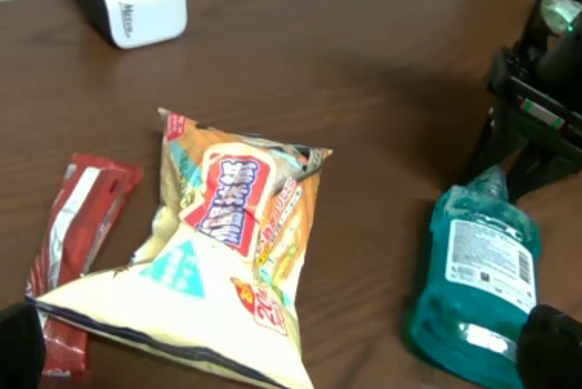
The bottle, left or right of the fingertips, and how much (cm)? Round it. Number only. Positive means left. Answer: -11
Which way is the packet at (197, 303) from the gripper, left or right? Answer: left
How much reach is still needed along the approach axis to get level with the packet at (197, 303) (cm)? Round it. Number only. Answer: 11
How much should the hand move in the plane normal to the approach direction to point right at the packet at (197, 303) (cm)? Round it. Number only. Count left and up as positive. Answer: (4, -10)
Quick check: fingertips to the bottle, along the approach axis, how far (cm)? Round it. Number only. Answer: 13
